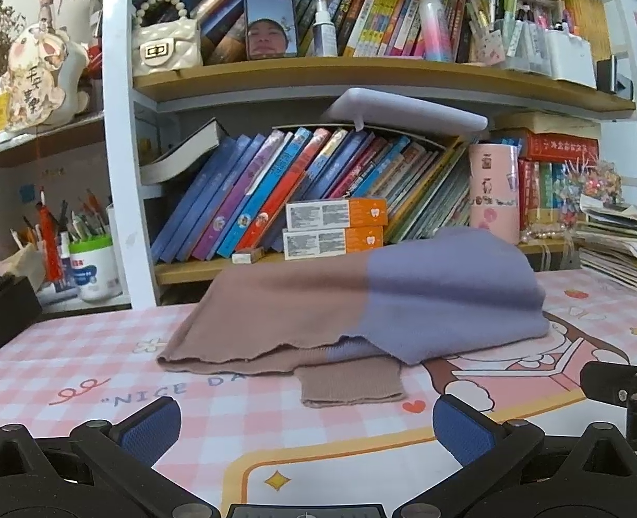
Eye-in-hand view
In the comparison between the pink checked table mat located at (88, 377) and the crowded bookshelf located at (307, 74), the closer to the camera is the pink checked table mat.
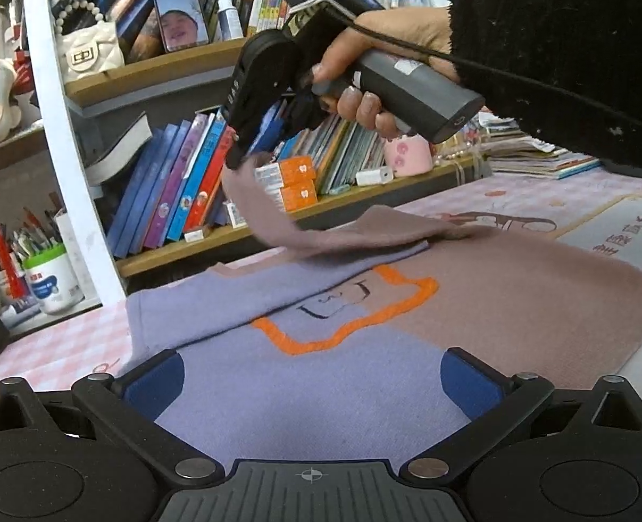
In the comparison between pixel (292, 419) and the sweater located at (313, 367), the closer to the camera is pixel (292, 419).
